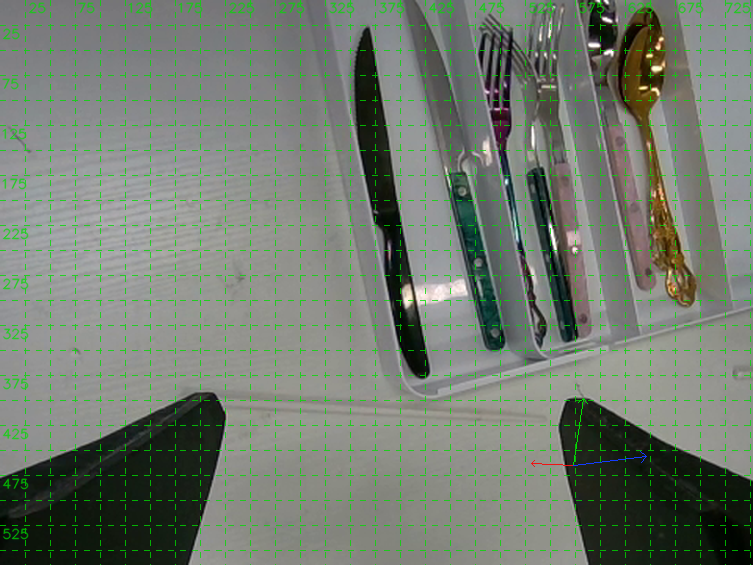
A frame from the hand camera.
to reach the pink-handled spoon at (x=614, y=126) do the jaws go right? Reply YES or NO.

YES.

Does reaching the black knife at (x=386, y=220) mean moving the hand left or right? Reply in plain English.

In this image, the black knife at (x=386, y=220) sits on the gripper's left.

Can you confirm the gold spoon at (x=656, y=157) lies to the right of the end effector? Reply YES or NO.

YES.

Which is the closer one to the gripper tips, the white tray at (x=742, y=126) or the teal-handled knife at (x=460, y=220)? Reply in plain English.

Relative to the fingertips, the closer of the white tray at (x=742, y=126) and the teal-handled knife at (x=460, y=220) is the teal-handled knife.

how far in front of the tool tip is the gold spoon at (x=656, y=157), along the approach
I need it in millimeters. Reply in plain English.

Along the gripper's pointing direction, the gold spoon at (x=656, y=157) lies ahead of the fingertips by 289 mm.

